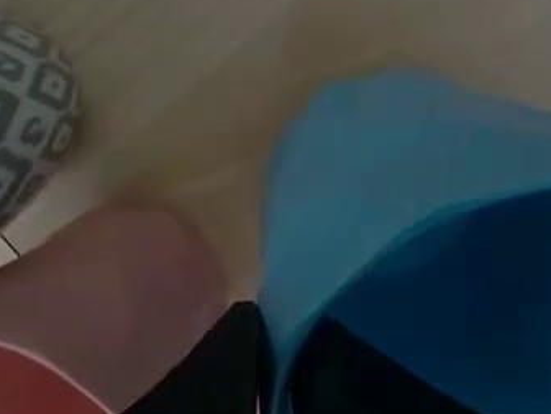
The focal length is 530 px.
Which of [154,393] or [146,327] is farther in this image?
[146,327]

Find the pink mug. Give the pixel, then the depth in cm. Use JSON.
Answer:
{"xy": [74, 322], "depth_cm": 12.9}

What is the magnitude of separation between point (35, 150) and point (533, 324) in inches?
5.82

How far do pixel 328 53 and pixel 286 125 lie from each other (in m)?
0.025

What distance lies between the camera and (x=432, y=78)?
157 millimetres

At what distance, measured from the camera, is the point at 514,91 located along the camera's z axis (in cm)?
16.0

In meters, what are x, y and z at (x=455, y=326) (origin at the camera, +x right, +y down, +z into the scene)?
(0.049, 0.033, 0.150)

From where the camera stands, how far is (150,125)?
0.180 metres

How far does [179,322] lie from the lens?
0.519ft

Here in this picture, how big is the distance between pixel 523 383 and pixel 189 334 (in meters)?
0.091

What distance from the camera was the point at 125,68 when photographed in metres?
0.174

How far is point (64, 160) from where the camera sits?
0.622ft

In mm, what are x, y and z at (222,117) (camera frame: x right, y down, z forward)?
(-18, -29, 175)

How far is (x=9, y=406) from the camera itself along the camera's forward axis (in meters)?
0.158

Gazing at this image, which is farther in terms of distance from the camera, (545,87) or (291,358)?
(545,87)

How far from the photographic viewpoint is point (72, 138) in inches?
7.31

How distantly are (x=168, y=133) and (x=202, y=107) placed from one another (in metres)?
0.015
